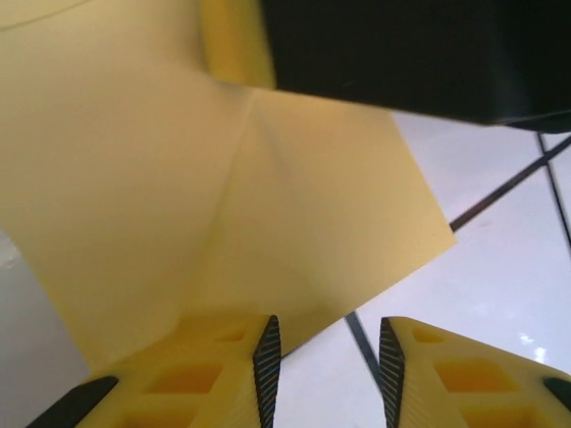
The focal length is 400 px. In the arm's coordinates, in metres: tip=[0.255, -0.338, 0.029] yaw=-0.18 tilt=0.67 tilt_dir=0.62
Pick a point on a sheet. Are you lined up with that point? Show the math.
Sheet: pixel (133, 175)
Where the gripper would land if it went straight down: (297, 312)
Gap right in the image ≈ -0.041 m
Gap up in the image ≈ 0.037 m
Image right, in the arm's axes = (cos(yaw), sin(yaw)) = (cos(-0.18), sin(-0.18)) = (0.984, -0.179)
Image up, in the arm's axes = (-sin(yaw), cos(yaw)) = (0.179, 0.984)
Move = gap right × image right + gap up × image up = -0.041 × (0.984, -0.179) + 0.037 × (0.179, 0.984) = (-0.034, 0.044) m
Goal = tip + move = (0.255, -0.338) + (-0.034, 0.044) = (0.221, -0.294) m
Distance to move = √((-0.034)² + 0.044²) = 0.056 m
Lined up (within 0.02 m)? 0.056 ≥ 0.02, so no
